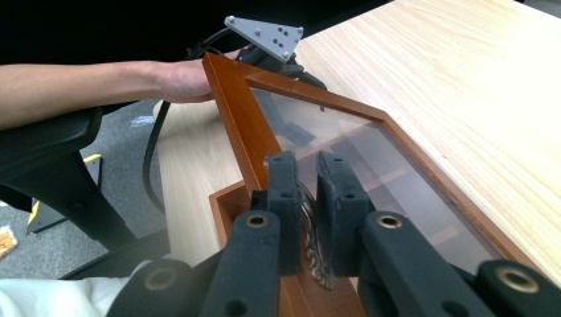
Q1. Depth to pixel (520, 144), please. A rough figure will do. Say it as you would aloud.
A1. thirty centimetres

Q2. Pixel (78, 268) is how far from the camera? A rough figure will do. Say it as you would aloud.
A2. fifty centimetres

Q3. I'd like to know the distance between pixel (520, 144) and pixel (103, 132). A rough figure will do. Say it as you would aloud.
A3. one hundred eighty-five centimetres

